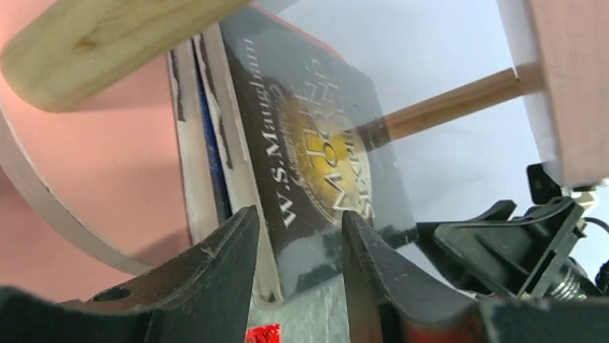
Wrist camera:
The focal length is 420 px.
Prompt: From this vantage point, how far off is the book @ (x=299, y=122)? Use a full sentence.
Response: Relative to the camera, the book @ (x=299, y=122) sits at a depth of 9.2 in.

